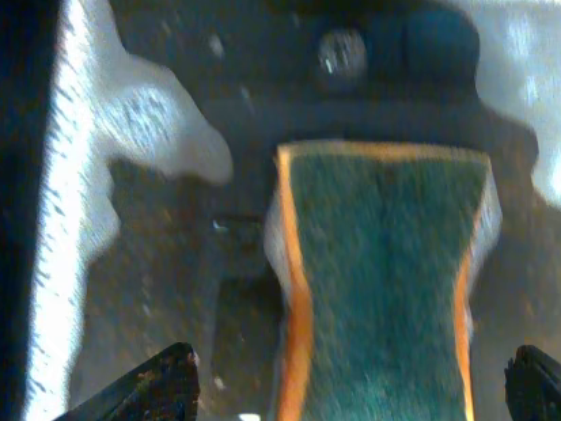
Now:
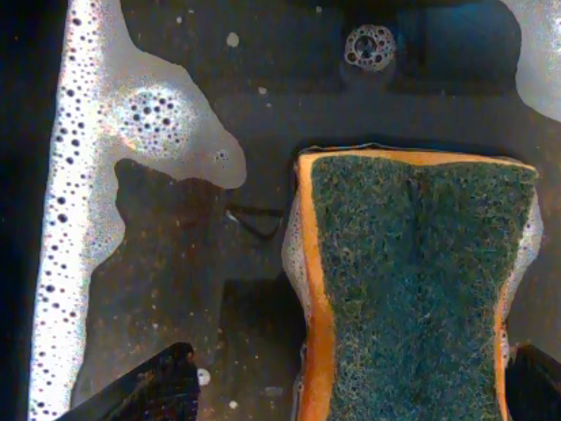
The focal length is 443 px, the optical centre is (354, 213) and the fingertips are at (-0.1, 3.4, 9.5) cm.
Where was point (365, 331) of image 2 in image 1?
[339, 305]
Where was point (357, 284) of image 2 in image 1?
[332, 263]
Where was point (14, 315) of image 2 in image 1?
[14, 301]
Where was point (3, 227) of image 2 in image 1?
[4, 219]
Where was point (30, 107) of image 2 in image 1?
[26, 105]
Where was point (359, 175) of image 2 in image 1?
[331, 165]
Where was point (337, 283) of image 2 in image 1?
[314, 262]
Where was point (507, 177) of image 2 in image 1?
[463, 165]
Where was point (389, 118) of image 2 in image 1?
[360, 117]
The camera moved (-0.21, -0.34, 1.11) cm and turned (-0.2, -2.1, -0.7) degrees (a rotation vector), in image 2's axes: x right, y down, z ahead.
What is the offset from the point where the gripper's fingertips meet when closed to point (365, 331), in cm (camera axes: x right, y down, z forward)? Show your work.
Same point in image 1: (339, 305)
Lens distortion: small
Without the rotation = (339, 305) rotated by (0.2, 2.1, 0.7) degrees = (354, 303)
Disparity in y = 303 - 331 = -28 px
Pixels from centre = 303 - 213 = 90 px
Depth = (focal length × move down - pixels from centre × move ahead) / disparity = (443 × (-0.34) - 90 × 1.11) / (-28) = (-150.62 - 99.9) / (-28) = -250.52 / (-28) = 8.9 cm
Right of the camera = (x - centre x) × depth / focal length = (365 - 354) × 8.9 / 443 = 0.2 cm
Down from the camera = (y - centre y) × depth / focal length = (331 - 213) × 8.9 / 443 = 2.4 cm
From the fingertips = (right, down, depth) - fingertips = (0.2, 2.4, 8.9) - (-0.1, 3.4, 9.5) = (0.3, -1.0, -0.6) cm
Between the fingers? maybe
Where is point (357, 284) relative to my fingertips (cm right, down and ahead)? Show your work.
Same point in image 1: (332, 263)
Lens distortion: small
Without the rotation = (332, 263) rotated by (0.2, 2.1, 0.7) degrees = (348, 261)
Disparity in y = 261 - 284 = -23 px
Pixels from centre = 261 - 213 = 48 px
Depth = (focal length × move down - pixels from centre × move ahead) / disparity = (443 × (-0.34) - 48 × 1.11) / (-23) = (-150.62 - 53.28) / (-23) = -203.9 / (-23) = 8.9 cm
Right of the camera = (x - centre x) × depth / focal length = (357 - 354) × 8.9 / 443 = 0.1 cm
Down from the camera = (y - centre y) × depth / focal length = (284 - 213) × 8.9 / 443 = 1.4 cm
From the fingertips = (right, down, depth) - fingertips = (0.1, 1.4, 8.9) - (-0.1, 3.4, 9.5) = (0.2, -2.0, -0.6) cm
Between the fingers? no
